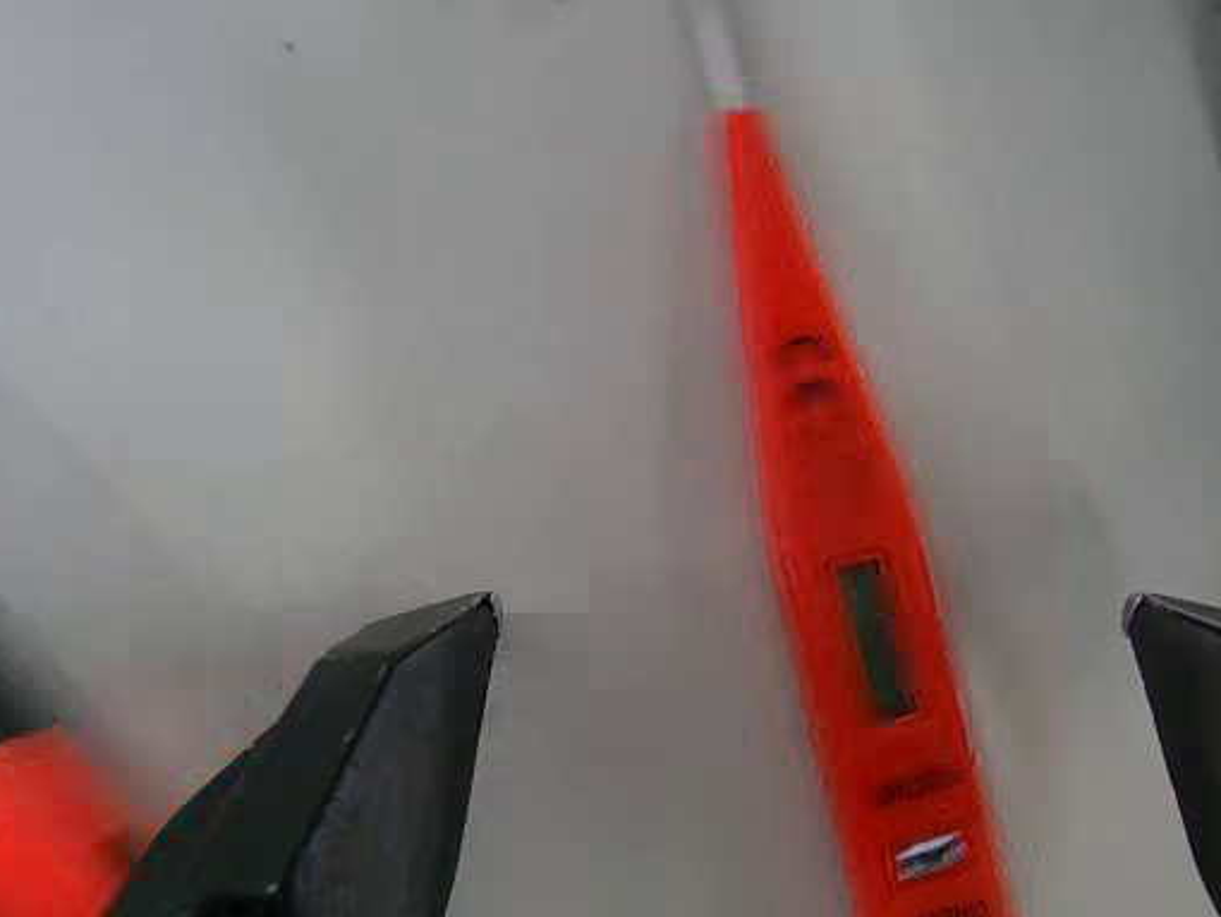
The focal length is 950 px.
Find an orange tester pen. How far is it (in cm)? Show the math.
Position in the image: (853, 578)
Edges: (767, 538), (908, 503)
Span in the image = √((908 − 767)² + (538 − 503)²) = 145 px
Physical span ≈ 1.6 cm
Depth = focal length × physical span / span in the image = 950 × 1.6 / 145 = 10.5 cm
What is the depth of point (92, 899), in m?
0.083
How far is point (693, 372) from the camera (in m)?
0.108
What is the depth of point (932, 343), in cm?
11.2
